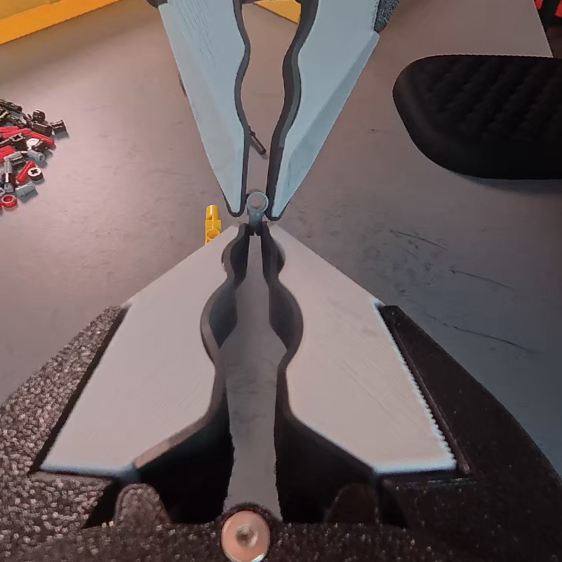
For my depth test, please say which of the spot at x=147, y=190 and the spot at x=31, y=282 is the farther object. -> spot at x=147, y=190
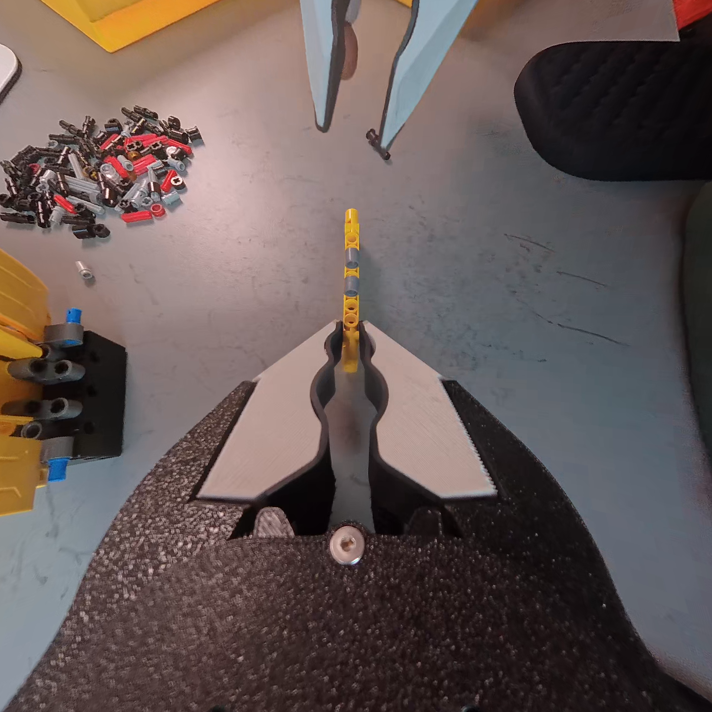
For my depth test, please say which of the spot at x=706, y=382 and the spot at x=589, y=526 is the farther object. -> spot at x=706, y=382
